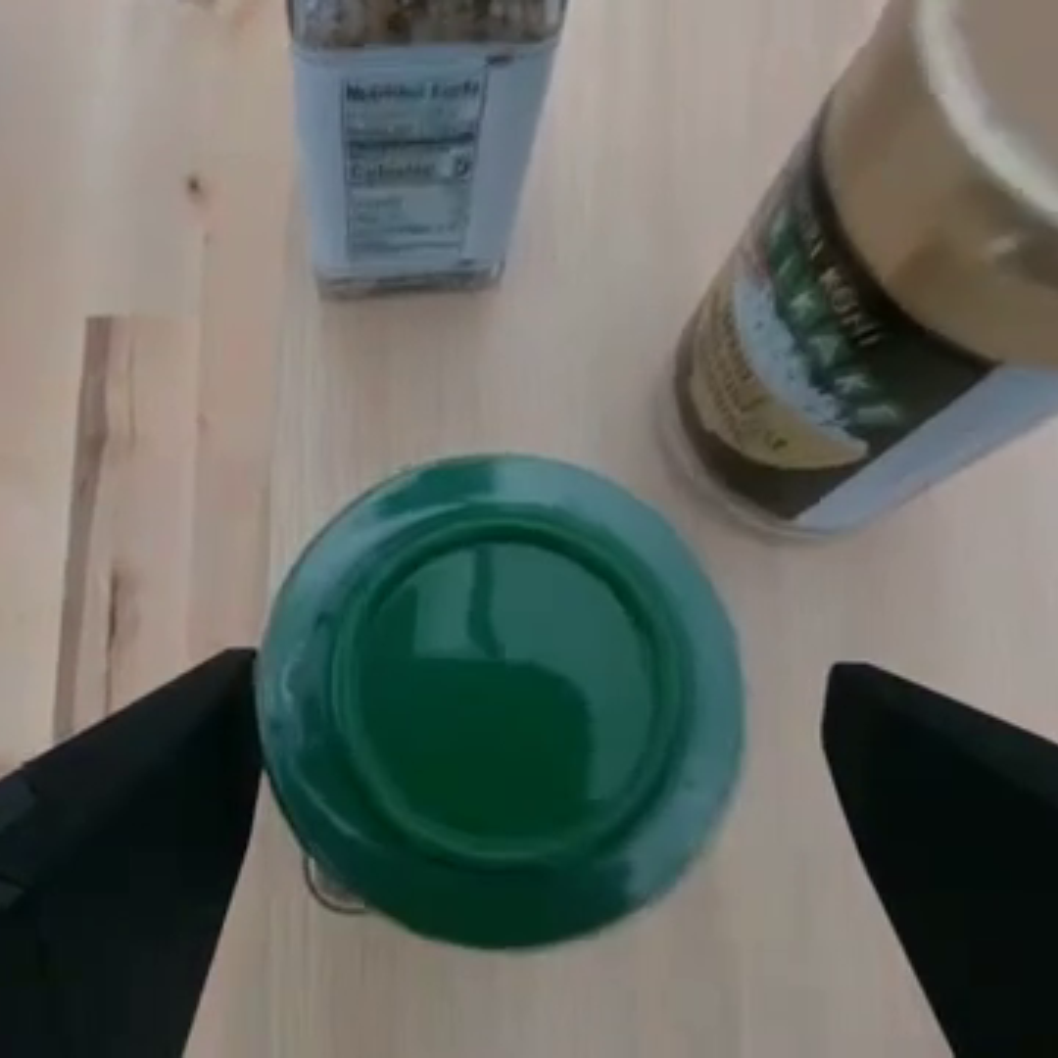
width of the green-lidded jar	4.4 centimetres
the green-lidded jar depth value	8.4 centimetres
